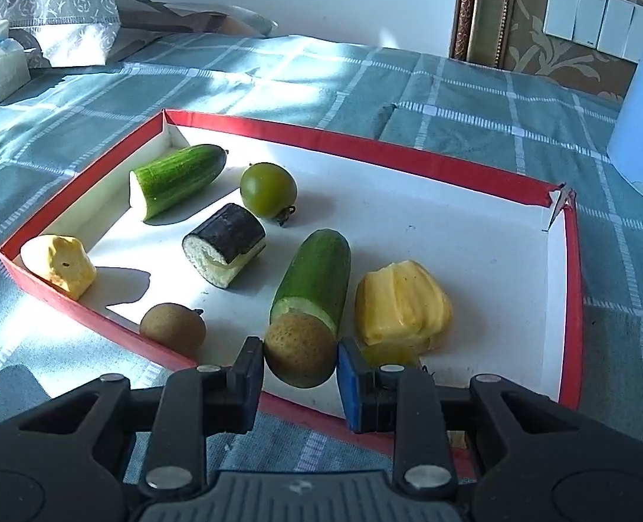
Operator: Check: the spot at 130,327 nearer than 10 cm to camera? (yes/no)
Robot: No.
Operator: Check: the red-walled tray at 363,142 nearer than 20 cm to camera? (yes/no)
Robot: No.
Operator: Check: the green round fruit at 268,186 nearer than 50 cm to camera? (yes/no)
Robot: Yes.
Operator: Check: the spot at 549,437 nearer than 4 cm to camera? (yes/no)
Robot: No.
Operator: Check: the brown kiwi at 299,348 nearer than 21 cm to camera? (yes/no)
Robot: Yes.
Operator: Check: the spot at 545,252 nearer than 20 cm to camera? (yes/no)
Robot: No.
